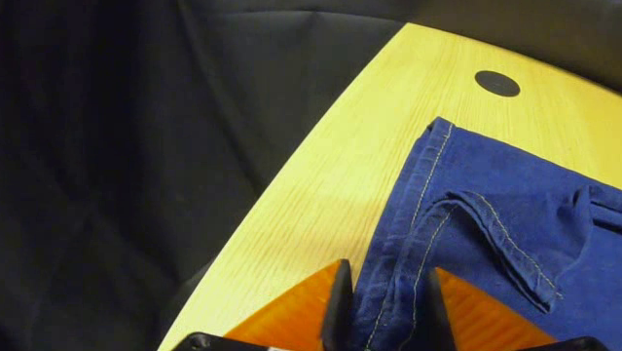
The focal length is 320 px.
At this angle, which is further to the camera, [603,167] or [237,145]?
[237,145]

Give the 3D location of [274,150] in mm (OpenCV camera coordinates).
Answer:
(-74, -56, 630)

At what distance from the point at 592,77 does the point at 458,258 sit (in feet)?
1.36

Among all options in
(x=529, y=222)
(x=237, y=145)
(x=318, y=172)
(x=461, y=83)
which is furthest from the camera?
(x=237, y=145)

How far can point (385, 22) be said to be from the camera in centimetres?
40.9

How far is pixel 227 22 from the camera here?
437mm

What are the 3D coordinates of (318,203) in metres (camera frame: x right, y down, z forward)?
(0.004, 0.019, 0.191)

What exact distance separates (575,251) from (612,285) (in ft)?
0.13

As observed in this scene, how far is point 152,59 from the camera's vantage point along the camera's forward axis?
411 mm

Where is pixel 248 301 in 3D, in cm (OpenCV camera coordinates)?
(-3.6, 7.3, 14.7)

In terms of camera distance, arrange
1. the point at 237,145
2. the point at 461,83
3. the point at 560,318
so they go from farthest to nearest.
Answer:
the point at 237,145 → the point at 461,83 → the point at 560,318

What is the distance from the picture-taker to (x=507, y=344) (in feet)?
0.22

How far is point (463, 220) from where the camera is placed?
159mm

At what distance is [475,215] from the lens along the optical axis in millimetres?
150

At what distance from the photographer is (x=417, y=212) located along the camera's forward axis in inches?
6.75

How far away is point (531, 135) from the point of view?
8.96 inches

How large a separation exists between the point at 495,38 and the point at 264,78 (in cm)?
38.5

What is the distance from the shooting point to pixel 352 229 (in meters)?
0.18

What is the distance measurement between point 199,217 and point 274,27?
17.58 inches

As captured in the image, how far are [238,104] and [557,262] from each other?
0.54 metres

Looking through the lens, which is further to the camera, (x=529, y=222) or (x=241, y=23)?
(x=241, y=23)

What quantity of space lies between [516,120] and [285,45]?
0.38 meters

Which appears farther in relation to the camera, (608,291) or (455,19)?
(455,19)
